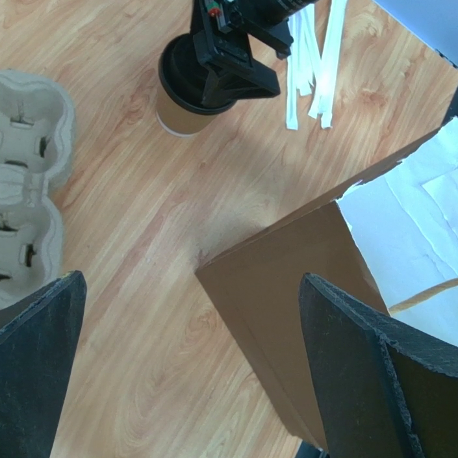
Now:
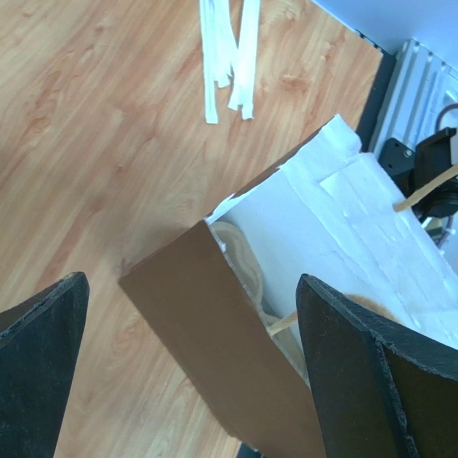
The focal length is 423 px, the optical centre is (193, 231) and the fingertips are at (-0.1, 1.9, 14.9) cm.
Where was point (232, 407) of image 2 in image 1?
[296, 405]
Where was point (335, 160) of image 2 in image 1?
[444, 163]
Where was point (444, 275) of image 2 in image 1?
out of view
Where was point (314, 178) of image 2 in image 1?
[416, 180]
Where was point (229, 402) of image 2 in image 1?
[292, 400]
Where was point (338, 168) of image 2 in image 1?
[445, 171]
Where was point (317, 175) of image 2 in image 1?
[420, 177]
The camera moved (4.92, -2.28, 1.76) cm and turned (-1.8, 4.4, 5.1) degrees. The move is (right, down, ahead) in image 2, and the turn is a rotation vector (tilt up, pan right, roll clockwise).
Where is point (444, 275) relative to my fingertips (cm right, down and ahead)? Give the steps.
Same point in image 1: out of view, so can't triangulate
Depth ≈ 25.8 cm
Right of the camera = (x − centre x) × depth / focal length = (444 − 193) × 25.8 / 423 = 15.3 cm
Down from the camera = (y − centre y) × depth / focal length = (275 − 231) × 25.8 / 423 = 2.7 cm
From the fingertips = (right, down, depth) − fingertips = (15.3, 2.7, 25.8) − (-0.1, 1.9, 14.9) = (15.4, 0.8, 10.9) cm
Between the fingers? no
